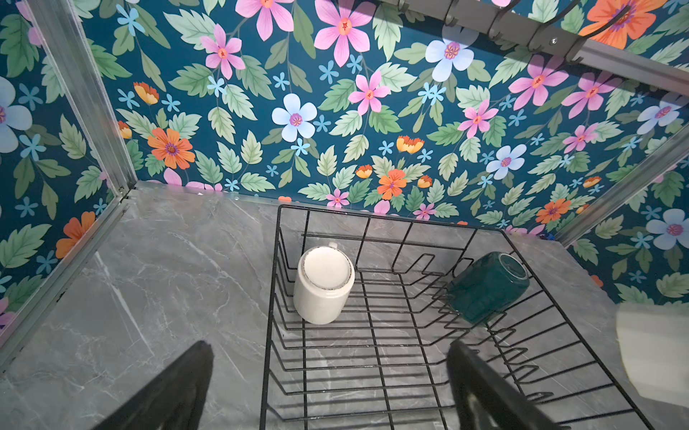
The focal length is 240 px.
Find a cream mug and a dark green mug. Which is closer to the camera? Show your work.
Cream mug: at (324, 281), depth: about 32.6 cm
Dark green mug: at (491, 282), depth: about 38.0 cm
Comparison: 32.6 < 38.0
Closer to the camera: cream mug
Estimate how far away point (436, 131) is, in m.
0.52
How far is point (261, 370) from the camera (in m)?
0.33
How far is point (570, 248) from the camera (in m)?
0.75
